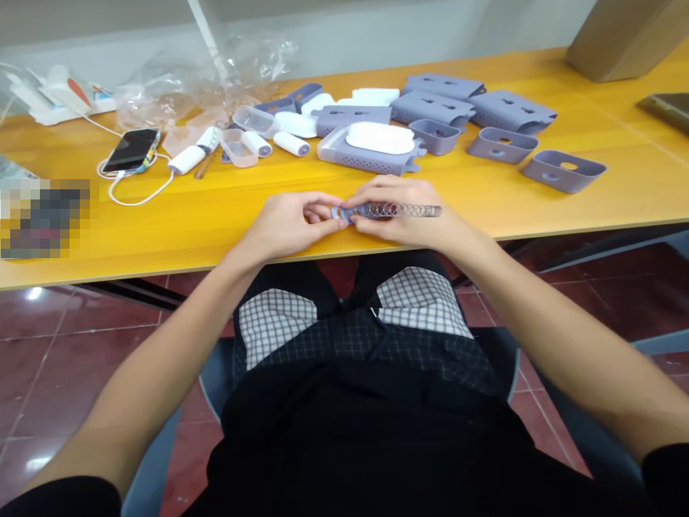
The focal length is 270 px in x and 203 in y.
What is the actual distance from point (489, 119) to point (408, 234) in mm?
335

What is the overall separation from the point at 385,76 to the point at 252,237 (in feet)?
1.626

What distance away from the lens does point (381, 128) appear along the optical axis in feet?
1.175

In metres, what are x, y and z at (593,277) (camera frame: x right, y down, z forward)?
(0.988, 0.096, 1.227)

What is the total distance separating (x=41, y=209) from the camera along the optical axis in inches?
13.25

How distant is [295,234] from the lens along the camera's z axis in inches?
10.76

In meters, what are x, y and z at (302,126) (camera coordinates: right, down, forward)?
(-0.073, -0.300, 0.441)

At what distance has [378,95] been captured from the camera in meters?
0.473

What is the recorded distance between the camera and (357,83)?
0.482 m

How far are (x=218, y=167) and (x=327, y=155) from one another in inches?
7.00

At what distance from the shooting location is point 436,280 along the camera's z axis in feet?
1.643

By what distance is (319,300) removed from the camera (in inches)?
22.65

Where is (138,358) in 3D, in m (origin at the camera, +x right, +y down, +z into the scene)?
(-0.195, 0.125, 0.244)

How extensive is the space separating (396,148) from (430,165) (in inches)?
2.79

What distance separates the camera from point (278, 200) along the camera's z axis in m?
0.273

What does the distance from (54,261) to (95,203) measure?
13.6cm

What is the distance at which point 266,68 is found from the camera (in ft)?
1.589

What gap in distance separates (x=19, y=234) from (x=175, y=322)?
31.5 cm
